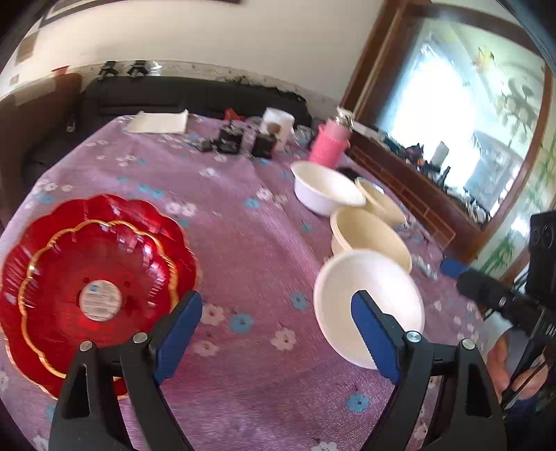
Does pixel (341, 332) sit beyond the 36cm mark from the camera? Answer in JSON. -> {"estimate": false}
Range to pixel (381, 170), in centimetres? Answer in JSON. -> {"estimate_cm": 121}
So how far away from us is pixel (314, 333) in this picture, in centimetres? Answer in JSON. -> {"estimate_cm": 19}
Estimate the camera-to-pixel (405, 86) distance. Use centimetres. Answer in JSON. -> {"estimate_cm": 123}
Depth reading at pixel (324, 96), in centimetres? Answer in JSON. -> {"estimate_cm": 172}
